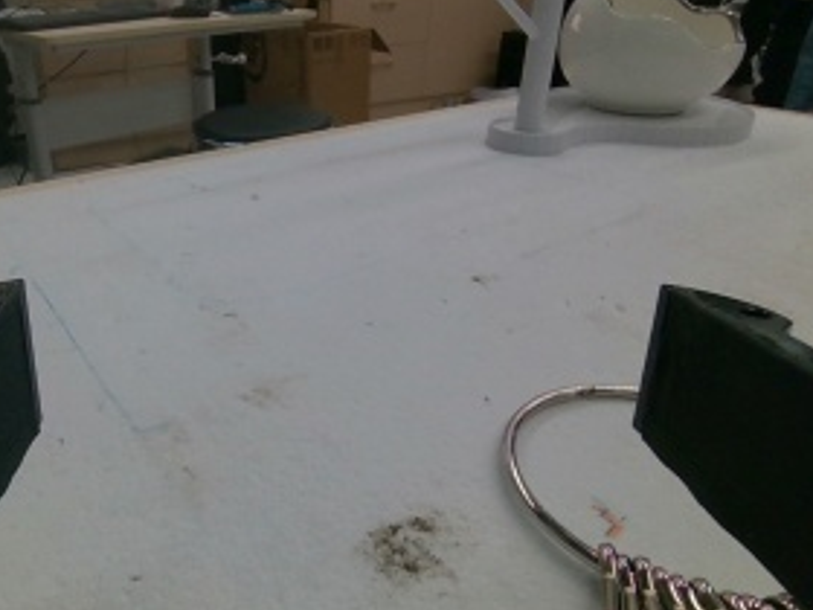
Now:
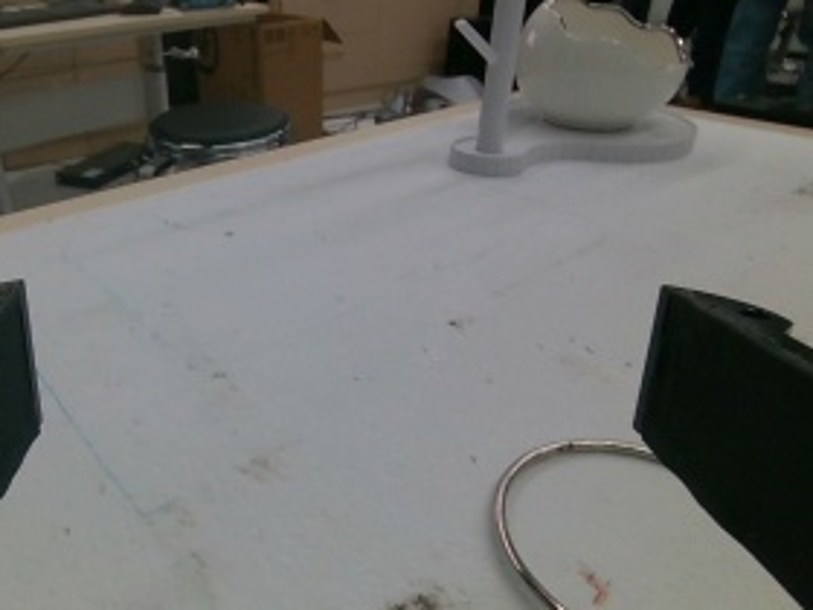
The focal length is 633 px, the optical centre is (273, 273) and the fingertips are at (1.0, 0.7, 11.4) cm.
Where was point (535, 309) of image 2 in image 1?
[565, 270]
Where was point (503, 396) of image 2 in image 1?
[523, 345]
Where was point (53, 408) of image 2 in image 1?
[62, 337]
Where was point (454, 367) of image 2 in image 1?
[474, 317]
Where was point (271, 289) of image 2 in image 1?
[292, 244]
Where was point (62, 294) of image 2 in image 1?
[83, 242]
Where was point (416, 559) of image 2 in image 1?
[416, 485]
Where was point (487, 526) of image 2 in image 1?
[494, 459]
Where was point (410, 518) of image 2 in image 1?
[414, 448]
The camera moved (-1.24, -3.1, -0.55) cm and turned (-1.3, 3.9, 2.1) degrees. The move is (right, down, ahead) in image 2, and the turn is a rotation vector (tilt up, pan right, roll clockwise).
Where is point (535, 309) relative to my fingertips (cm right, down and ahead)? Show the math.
In image 1: (565, 270)
Lens distortion: small
Corrected for the turn = (565, 270) rotated by (1.3, -3.9, -2.1) degrees = (514, 246)
Shift in y = 246 - 309 = -63 px
Pixels from centre = 246 - 273 = -27 px
Depth = (focal length * move down - pixels from centre * move ahead) / shift = (633 * (-3.1) - (-27) * (-0.55)) / (-63) = (-1962.3 - 14.85) / (-63) = -1977.15 / (-63) = 31.4 cm
Right of the camera = (x - centre x) * depth / focal length = (535 - 273) * 31.4 / 633 = 13.0 cm
Down from the camera = (y - centre y) * depth / focal length = (309 - 273) * 31.4 / 633 = 1.8 cm
Offset = (right, down, depth) - fingertips = (13.0, 1.8, 31.4) - (1.0, 0.7, 11.4) = (12.0, 1.1, 20.0) cm
Between the fingers? no
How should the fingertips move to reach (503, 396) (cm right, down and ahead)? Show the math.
In image 1: (523, 345)
Lens distortion: small
Corrected for the turn = (523, 345) rotated by (1.3, -3.9, -2.1) degrees = (476, 321)
Shift in y = 321 - 396 = -75 px
Pixels from centre = 321 - 273 = 48 px
Depth = (focal length * move down - pixels from centre * move ahead) / shift = (633 * (-3.1) - 48 * (-0.55)) / (-75) = (-1962.3 - (-26.4)) / (-75) = -1935.9 / (-75) = 25.8 cm
Right of the camera = (x - centre x) * depth / focal length = (503 - 273) * 25.8 / 633 = 9.4 cm
Down from the camera = (y - centre y) * depth / focal length = (396 - 273) * 25.8 / 633 = 5.0 cm
Offset = (right, down, depth) - fingertips = (9.4, 5.0, 25.8) - (1.0, 0.7, 11.4) = (8.4, 4.3, 14.4) cm
Between the fingers? no
